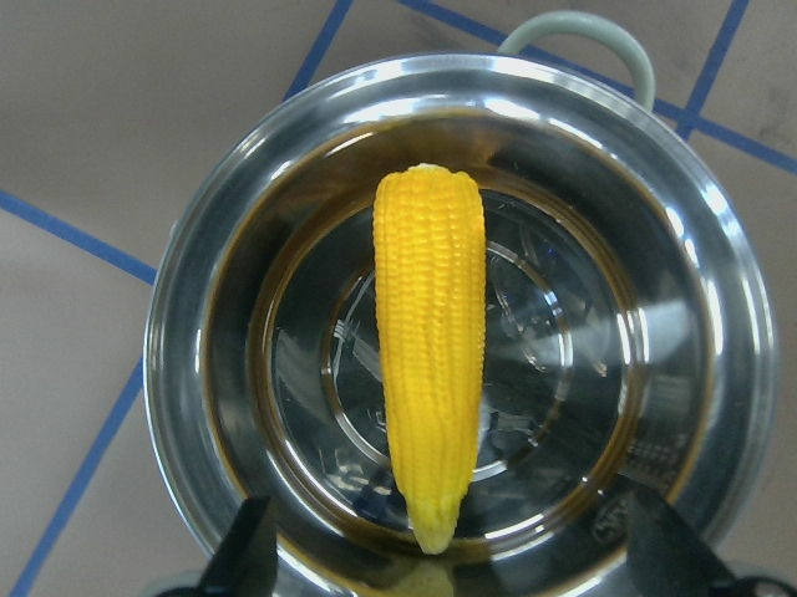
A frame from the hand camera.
With depth held fixed, what translation aligns the gripper with the inner bowl at <629, 353>?
98 millimetres to the right, 19 millimetres up
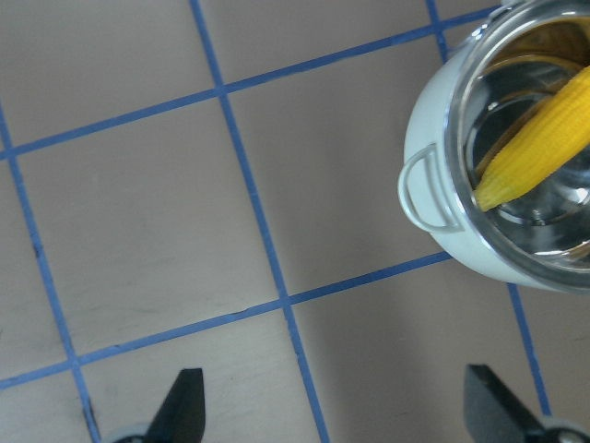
With depth held fixed, what translation aligns the gripper with the corn at <556, 134>?
212 millimetres to the right, 112 millimetres up
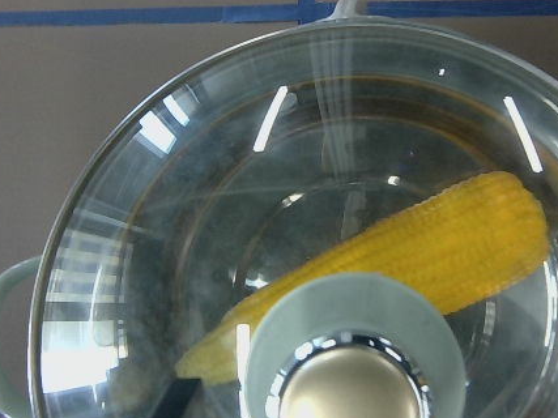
With depth held fixed, what translation aligns the gripper with the lid at <177, 229>?
85 millimetres to the left, 19 millimetres up
